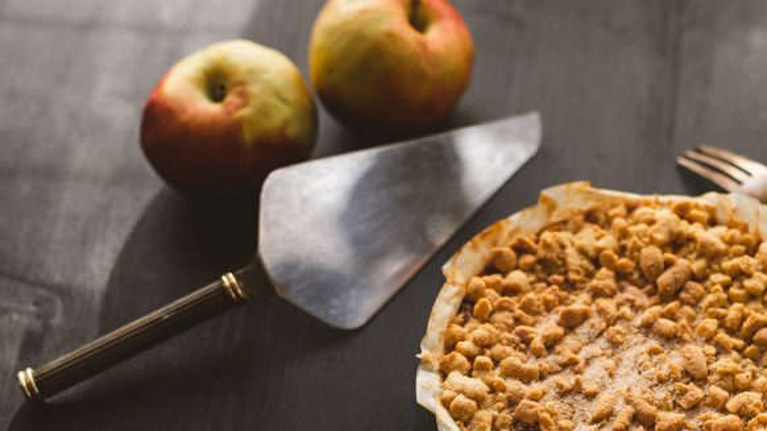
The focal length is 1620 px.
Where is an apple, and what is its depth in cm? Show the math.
Position in the image: (228, 119)
Edges: (142, 149), (309, 90)
Size in pixels = √((309 - 142)² + (149 - 90)²) = 177 px
Actual size ≈ 7.6 cm
Depth = focal length · actual size / size in pixels = 1620 · 7.6 / 177 = 69.6 cm
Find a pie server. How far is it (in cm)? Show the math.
Position in the image: (335, 239)
Edges: (27, 393), (540, 128)
Size in pixels = √((540 - 27)² + (393 - 128)²) = 577 px
Actual size ≈ 25.0 cm
Depth = focal length · actual size / size in pixels = 1620 · 25.0 / 577 = 70.2 cm
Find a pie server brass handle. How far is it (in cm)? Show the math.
Position in the image: (142, 332)
Edges: (24, 390), (264, 274)
Size in pixels = √((264 - 24)² + (390 - 274)²) = 267 px
Actual size ≈ 11.0 cm
Depth = focal length · actual size / size in pixels = 1620 · 11.0 / 267 = 66.7 cm
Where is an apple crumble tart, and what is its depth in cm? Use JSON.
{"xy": [646, 373], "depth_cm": 65.0}
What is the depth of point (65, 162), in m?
0.75
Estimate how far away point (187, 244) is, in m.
0.72
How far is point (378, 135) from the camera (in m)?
0.75
